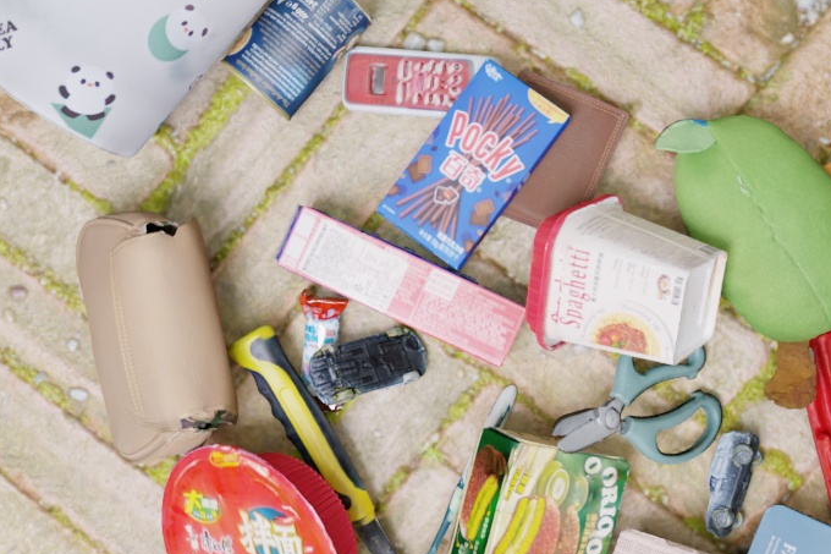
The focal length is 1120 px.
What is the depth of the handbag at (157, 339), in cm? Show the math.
Edge pixels: (130, 213), (181, 454)
Real size ≈ 20.0 cm
Size in pixels = √((181 − 130)² + (454 − 213)²) = 246 px
Depth = focal length × real size / size in pixels = 1120 × 20.0 / 246 = 91.1 cm
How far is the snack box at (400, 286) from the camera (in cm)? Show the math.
Edge pixels: (287, 232), (515, 338)
Real size ≈ 21.0 cm
Size in pixels = √((515 − 287)² + (338 − 232)²) = 251 px
Depth = focal length × real size / size in pixels = 1120 × 21.0 / 251 = 93.7 cm
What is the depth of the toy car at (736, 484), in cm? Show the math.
Edge pixels: (747, 431), (716, 537)
Real size ≈ 9.1 cm
Size in pixels = √((747 − 716)² + (537 − 431)²) = 110 px
Depth = focal length × real size / size in pixels = 1120 × 9.1 / 110 = 92.7 cm
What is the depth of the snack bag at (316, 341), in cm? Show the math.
Edge pixels: (330, 296), (326, 410)
Real size ≈ 9.7 cm
Size in pixels = √((330 − 326)² + (410 − 296)²) = 114 px
Depth = focal length × real size / size in pixels = 1120 × 9.7 / 114 = 95.3 cm
